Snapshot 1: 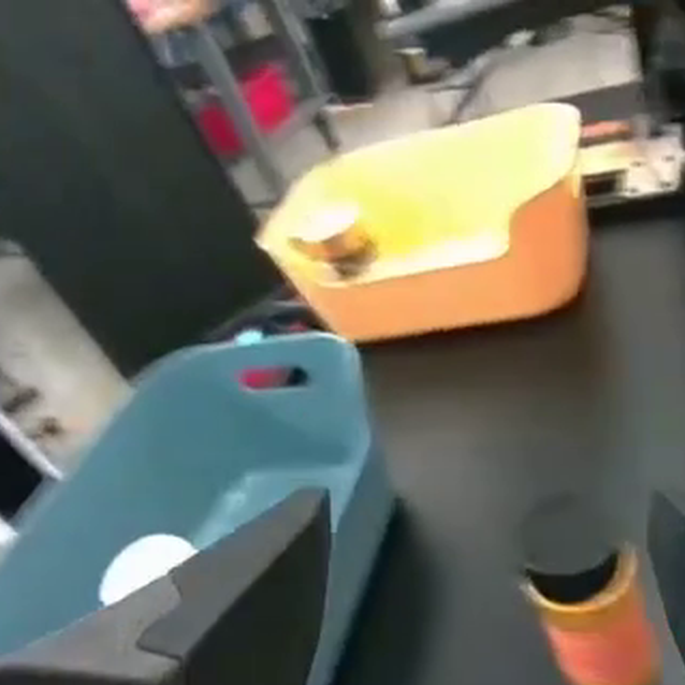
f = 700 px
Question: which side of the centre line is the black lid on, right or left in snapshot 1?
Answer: right

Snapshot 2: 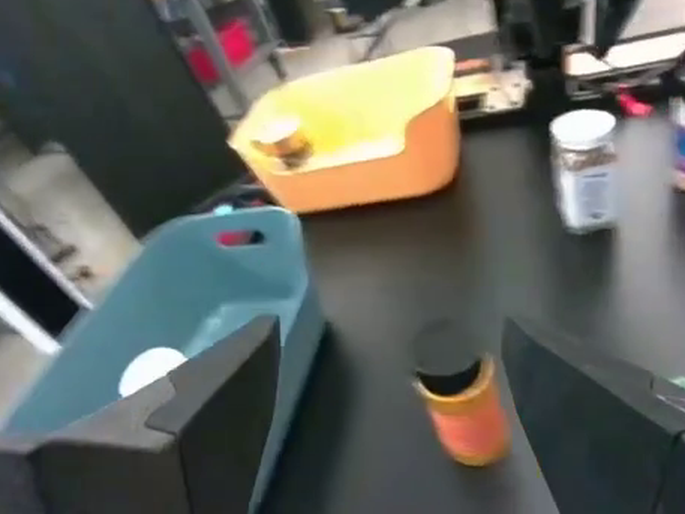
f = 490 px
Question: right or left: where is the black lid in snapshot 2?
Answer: right

